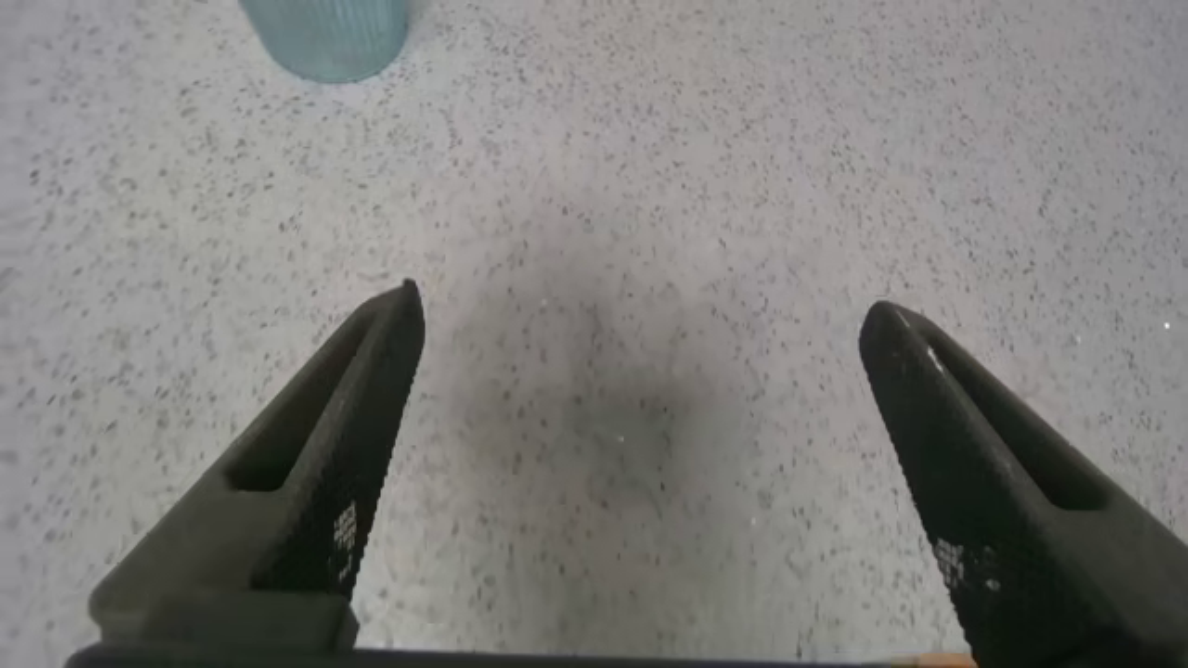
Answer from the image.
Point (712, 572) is 0.0 centimeters above the countertop.
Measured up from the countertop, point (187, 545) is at 18.4 centimeters.
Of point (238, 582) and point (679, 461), point (238, 582) is higher.
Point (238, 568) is 18.7 centimeters above the countertop.
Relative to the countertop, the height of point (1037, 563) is 19.4 centimeters.
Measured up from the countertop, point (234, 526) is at 18.3 centimeters.
